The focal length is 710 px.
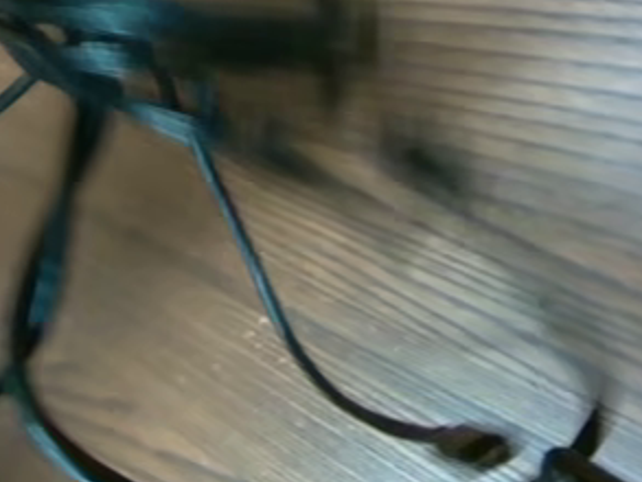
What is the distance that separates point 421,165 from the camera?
10.96 inches

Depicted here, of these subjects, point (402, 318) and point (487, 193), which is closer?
point (487, 193)

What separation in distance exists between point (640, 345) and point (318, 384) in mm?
128

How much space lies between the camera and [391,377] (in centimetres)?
29.5

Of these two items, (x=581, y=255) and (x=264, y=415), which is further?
(x=264, y=415)

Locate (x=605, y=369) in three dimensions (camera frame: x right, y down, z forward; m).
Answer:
(0.097, 0.044, 0.255)

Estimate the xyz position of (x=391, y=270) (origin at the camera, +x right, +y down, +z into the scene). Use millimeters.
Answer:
(27, 12, 290)

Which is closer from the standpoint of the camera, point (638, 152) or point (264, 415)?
point (638, 152)

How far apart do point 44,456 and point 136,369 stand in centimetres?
10.4

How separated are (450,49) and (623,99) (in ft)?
0.204

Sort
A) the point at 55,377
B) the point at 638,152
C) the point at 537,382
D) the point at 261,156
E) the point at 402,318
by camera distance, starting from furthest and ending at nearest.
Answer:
the point at 55,377 → the point at 261,156 → the point at 402,318 → the point at 537,382 → the point at 638,152

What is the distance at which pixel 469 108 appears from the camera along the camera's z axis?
267mm

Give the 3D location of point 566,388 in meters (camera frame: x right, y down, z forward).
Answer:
(0.086, 0.052, 0.262)

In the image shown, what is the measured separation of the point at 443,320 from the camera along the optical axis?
281mm

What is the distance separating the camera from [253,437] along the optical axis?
33.4 centimetres

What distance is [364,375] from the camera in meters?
0.302

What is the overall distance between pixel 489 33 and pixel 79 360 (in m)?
0.273

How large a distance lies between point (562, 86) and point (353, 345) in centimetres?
12.9

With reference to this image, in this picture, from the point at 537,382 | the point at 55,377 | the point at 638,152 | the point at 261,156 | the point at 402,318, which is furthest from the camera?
the point at 55,377

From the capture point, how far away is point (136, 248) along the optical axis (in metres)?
0.358

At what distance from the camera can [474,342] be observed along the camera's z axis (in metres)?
0.277

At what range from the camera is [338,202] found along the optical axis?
29.8 cm

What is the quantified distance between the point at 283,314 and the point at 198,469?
10.0cm
